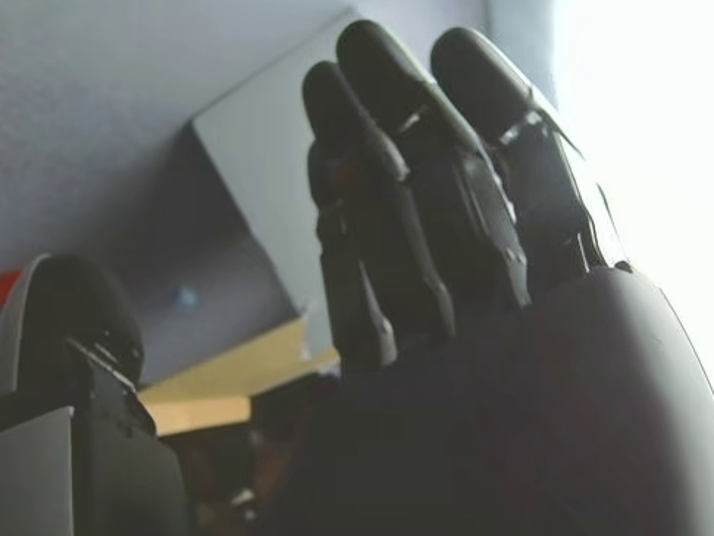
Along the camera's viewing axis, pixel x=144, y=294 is 510 millimeters out.
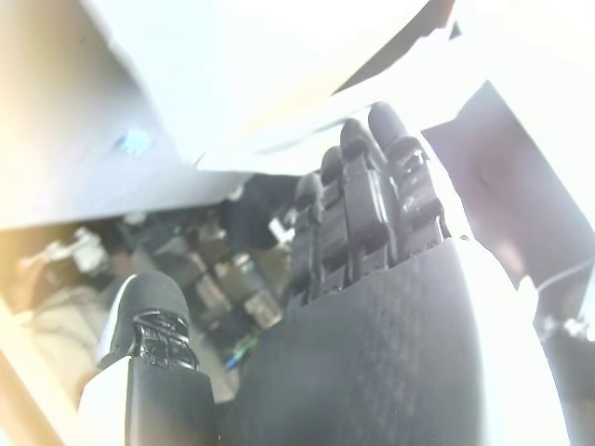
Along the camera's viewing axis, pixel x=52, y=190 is 357 millimeters out.
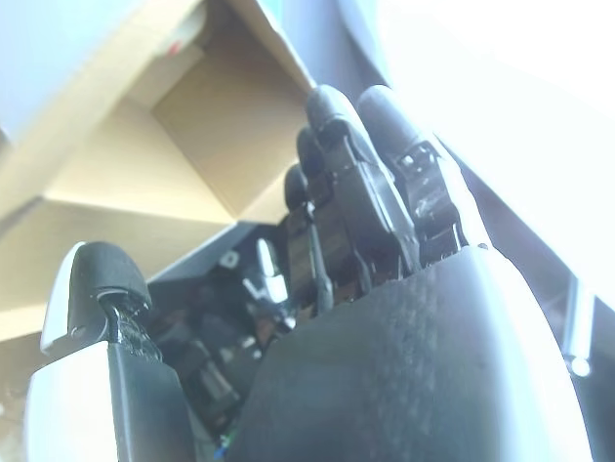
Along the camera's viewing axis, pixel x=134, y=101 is 362 millimeters out.
